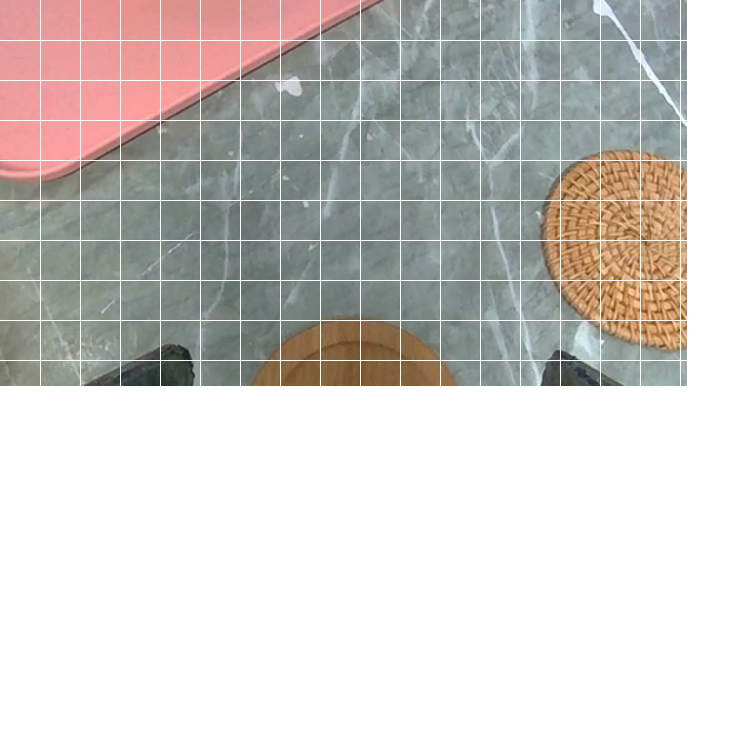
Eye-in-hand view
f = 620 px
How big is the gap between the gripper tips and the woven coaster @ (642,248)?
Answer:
192 millimetres.
